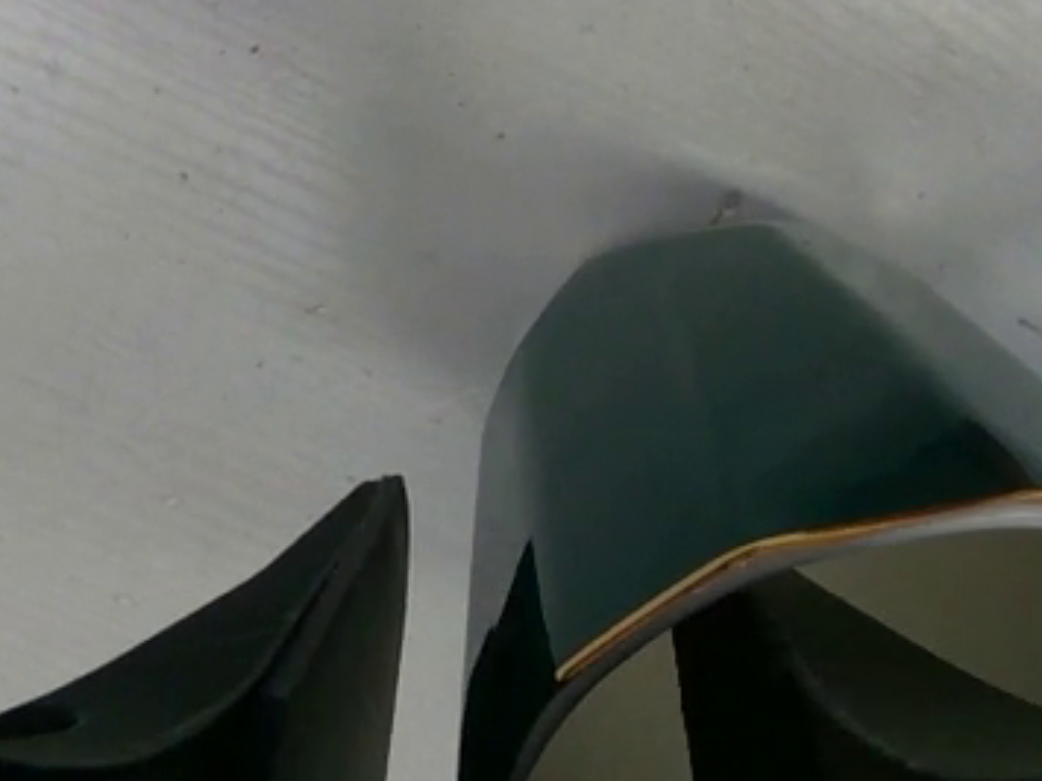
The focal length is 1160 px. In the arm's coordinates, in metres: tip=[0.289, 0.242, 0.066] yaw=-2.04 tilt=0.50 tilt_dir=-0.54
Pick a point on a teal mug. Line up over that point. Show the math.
Teal mug: pixel (752, 459)
Spot straight below the gripper: (529, 468)
Gap right in the image ≈ 0.020 m
Gap up in the image ≈ 0.020 m
Image right, in the arm's axes = (cos(yaw), sin(yaw)) = (cos(-2.04), sin(-2.04)) = (-0.452, -0.892)
Image up, in the arm's axes = (-sin(yaw), cos(yaw)) = (0.892, -0.452)
Move = gap right × image right + gap up × image up = 0.020 × (-0.452, -0.892) + 0.020 × (0.892, -0.452) = (0.009, -0.027) m
Goal = tip + move = (0.289, 0.242) + (0.009, -0.027) = (0.298, 0.215) m
Length of the move = √(0.009² + (-0.027)²) = 0.028 m
Already lined up (within 0.02 m)? 0.028 ≥ 0.02, so no
